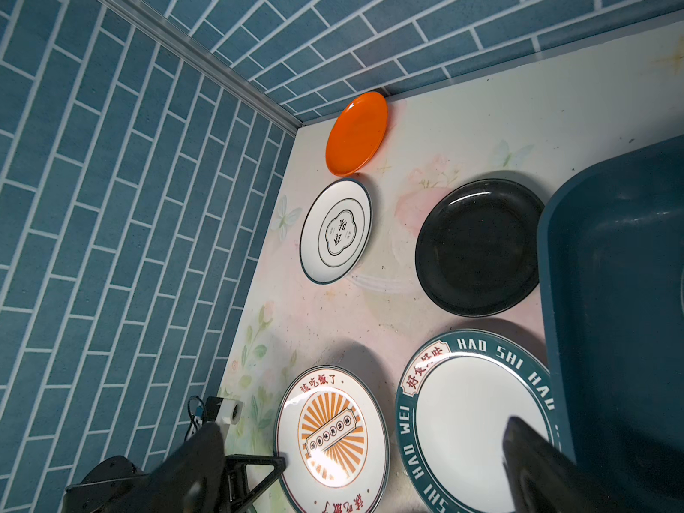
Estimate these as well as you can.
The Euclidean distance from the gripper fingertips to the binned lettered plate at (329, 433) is 346 mm.
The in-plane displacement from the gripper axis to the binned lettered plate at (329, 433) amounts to 35 mm to the left and 280 mm down.
